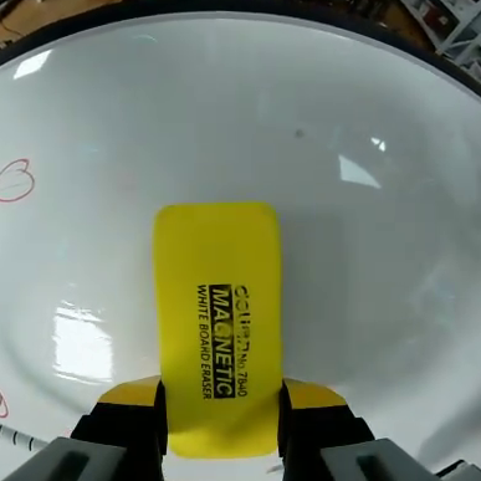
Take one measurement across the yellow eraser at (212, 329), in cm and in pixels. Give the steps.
Actual span ≈ 4.2 cm
Edges: (159, 330), (279, 329)
Span in pixels = √((279 - 159)² + (330 - 329)²) = 120 px
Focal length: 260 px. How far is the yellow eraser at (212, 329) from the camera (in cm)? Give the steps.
Distance from the camera = focal length × actual span / span in pixels = 260 × 4.2 / 120 = 9.1 cm
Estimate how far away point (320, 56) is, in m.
0.14
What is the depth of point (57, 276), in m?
0.12
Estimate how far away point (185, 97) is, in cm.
13.1
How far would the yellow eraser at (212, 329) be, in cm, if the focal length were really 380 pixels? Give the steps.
Distance from the camera = focal length × actual span / span in pixels = 380 × 4.2 / 120 = 13.3 cm
